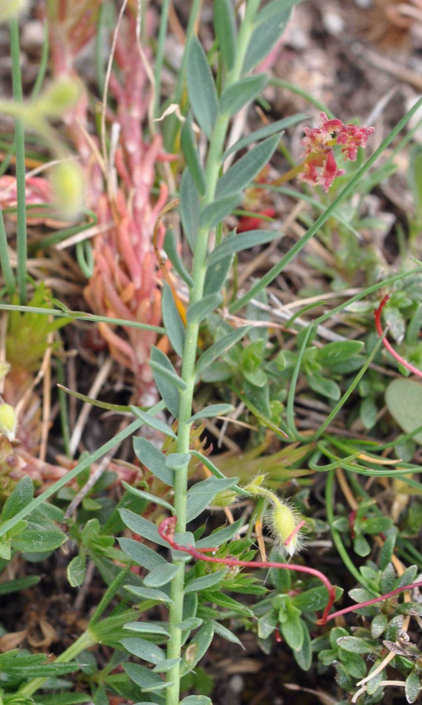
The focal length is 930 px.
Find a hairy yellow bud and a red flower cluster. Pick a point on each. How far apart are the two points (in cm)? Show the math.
Hairy yellow bud: pixel (279, 517), depth ≈ 14.3 cm
Red flower cluster: pixel (325, 151), depth ≈ 15.7 cm
Offset across the image ≈ 6.0 cm
Depth offset = 15.7 - 14.3 = 1.4 cm
Total distance = √(offset across the image² + depth offset²) = √(6.0² + 1.4²) = 6.2 cm
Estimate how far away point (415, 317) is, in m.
0.175
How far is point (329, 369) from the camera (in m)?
0.175
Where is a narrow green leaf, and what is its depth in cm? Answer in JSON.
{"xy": [201, 87], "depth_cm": 12.8}
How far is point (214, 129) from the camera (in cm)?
12.7
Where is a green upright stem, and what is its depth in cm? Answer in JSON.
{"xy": [18, 161], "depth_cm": 15.2}
